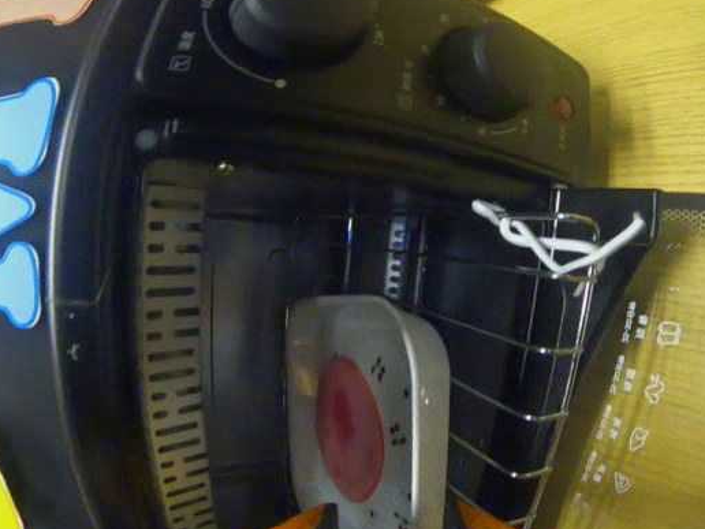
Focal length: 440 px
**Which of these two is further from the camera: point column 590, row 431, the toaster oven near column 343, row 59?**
Point column 590, row 431

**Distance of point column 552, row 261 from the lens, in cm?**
11.4 centimetres

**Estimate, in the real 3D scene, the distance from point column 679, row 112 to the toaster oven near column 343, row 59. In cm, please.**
13.7 centimetres

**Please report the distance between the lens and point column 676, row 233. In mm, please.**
109 millimetres

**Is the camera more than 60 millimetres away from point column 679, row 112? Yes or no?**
Yes

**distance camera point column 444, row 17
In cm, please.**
12.0 centimetres

